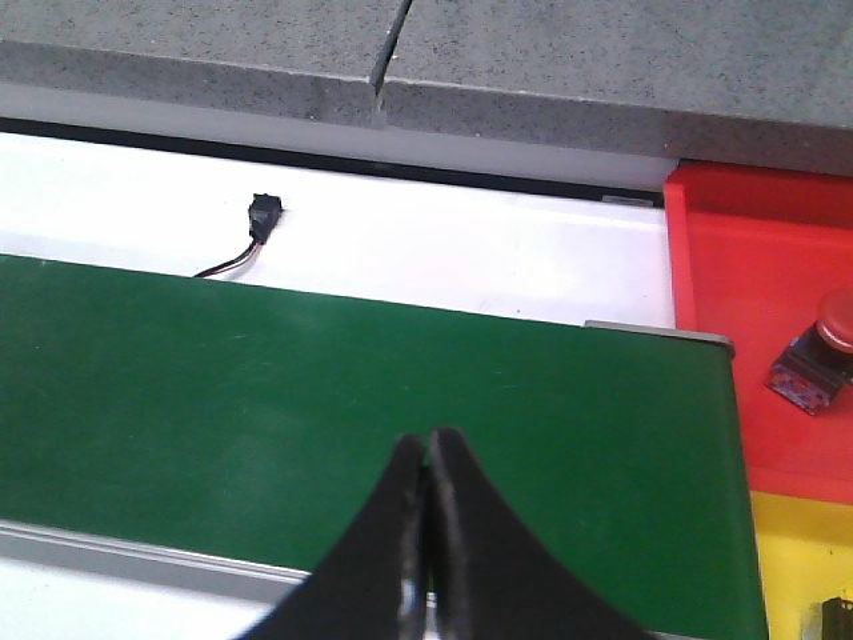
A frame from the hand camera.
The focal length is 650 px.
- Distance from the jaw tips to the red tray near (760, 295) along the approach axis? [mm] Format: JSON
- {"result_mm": 337}
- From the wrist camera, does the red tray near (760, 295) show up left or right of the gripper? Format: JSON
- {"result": "right"}
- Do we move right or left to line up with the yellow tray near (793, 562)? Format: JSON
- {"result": "right"}
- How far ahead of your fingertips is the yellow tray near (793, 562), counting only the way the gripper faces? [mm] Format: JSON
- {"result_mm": 184}
